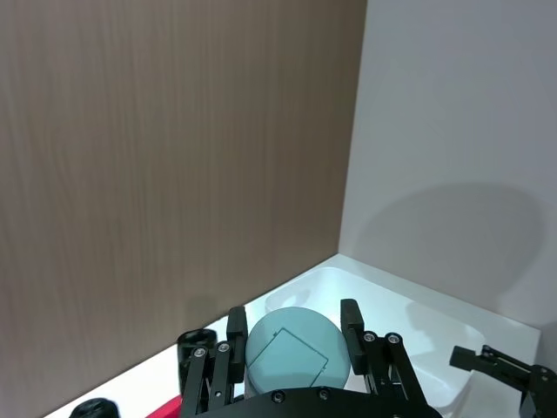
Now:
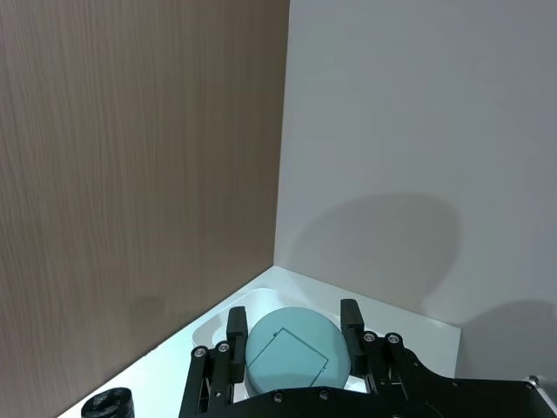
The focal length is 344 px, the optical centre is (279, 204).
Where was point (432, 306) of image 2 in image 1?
[507, 304]
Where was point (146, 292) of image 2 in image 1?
[222, 260]
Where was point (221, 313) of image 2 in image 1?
[291, 284]
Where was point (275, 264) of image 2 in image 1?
[339, 251]
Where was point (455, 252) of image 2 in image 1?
[538, 247]
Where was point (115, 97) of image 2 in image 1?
[209, 75]
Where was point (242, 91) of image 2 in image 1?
[319, 77]
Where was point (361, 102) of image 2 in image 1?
[439, 88]
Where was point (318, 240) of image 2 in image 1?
[385, 229]
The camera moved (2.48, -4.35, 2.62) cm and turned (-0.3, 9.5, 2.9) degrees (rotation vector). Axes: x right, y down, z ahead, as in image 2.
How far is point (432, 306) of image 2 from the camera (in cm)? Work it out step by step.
Same point in image 1: (507, 304)
Lens distortion: small
Corrected for the turn = (507, 304) rotated by (0.3, -9.5, -2.9) degrees = (436, 284)
Disparity in y = 284 − 306 = -22 px
Pixels from centre = 284 − 204 = 80 px
Depth = (focal length × move down − pixels from centre × move ahead) ÷ disparity = (344 × (-4.35) − 80 × 2.62) ÷ (-22) = (-1496.4 − 209.6) ÷ (-22) = -1706 ÷ (-22) = 77.5 cm
